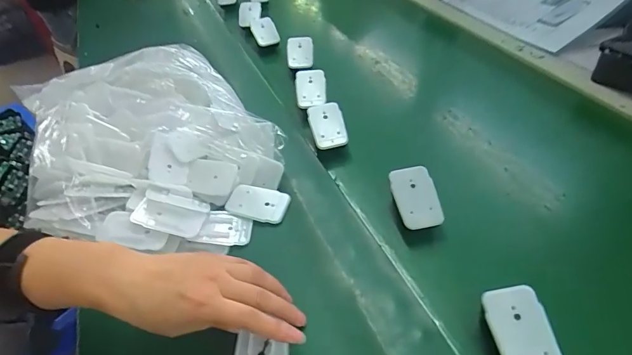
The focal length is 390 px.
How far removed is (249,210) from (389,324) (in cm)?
19.7

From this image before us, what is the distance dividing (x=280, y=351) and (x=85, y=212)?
0.26m

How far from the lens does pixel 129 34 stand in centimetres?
99.9

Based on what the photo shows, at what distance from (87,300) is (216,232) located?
146mm

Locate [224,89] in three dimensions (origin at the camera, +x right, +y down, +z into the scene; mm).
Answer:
(-127, -121, 535)

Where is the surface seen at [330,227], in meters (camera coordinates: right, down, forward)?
(0.017, 0.056, 0.429)

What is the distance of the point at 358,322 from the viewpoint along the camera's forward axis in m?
0.35

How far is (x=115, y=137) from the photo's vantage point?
0.47m

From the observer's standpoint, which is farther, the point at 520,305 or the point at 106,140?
the point at 106,140

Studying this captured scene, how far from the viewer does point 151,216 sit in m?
0.41

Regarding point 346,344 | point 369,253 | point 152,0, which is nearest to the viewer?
point 346,344

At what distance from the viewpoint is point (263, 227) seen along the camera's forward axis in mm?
436

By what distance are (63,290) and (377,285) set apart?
0.860 feet

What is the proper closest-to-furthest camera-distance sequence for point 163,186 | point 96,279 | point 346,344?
point 96,279
point 346,344
point 163,186

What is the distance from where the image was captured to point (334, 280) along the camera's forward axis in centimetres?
38.4

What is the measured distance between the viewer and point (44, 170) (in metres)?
0.45

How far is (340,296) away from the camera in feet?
1.22

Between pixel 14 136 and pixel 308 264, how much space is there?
0.68 metres

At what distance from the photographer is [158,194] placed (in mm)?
433

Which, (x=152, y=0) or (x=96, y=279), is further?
(x=152, y=0)

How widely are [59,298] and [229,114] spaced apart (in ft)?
0.86

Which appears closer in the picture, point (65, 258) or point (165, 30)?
point (65, 258)

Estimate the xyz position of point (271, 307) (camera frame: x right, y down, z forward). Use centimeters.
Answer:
(-3.8, 10.9, 32.5)
